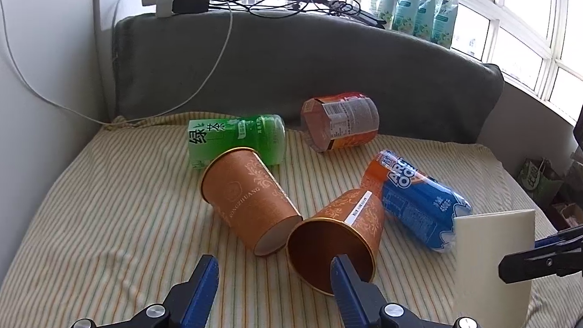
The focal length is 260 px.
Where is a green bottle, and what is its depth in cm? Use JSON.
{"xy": [210, 137], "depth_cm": 29.6}
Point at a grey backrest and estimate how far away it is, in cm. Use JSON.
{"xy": [427, 91], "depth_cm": 43.8}
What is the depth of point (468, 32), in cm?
96.4
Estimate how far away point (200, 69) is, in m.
0.41
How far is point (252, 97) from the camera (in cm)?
43.8
